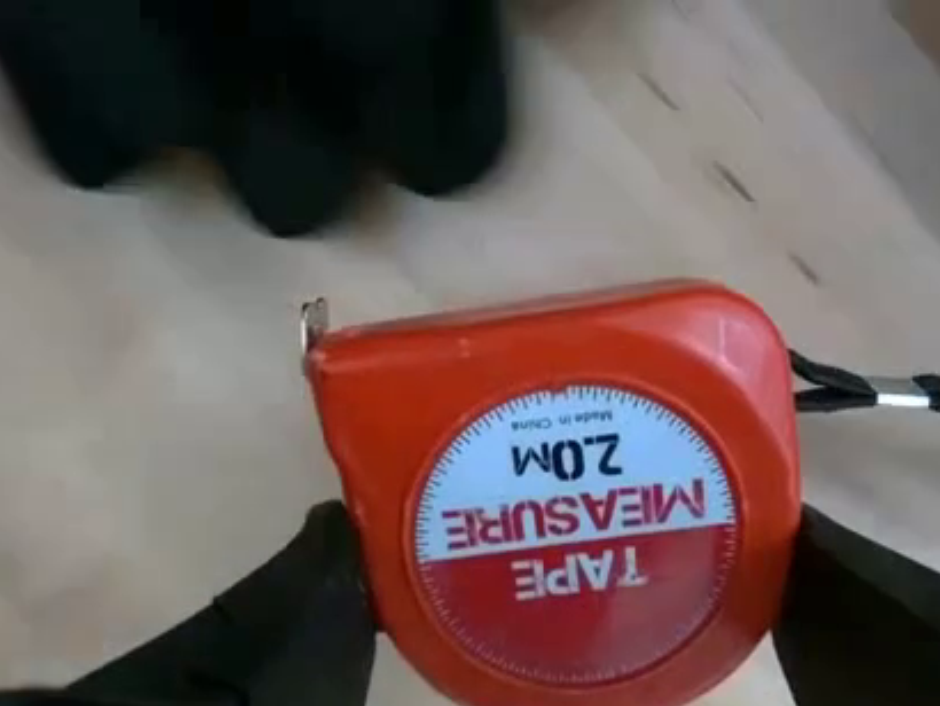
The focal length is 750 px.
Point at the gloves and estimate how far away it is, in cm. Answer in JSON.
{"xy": [253, 92], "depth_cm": 11.5}
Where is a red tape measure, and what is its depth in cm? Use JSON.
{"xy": [553, 505], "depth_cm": 9.2}
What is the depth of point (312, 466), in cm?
15.3
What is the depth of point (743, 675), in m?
0.152
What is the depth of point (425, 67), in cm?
11.3
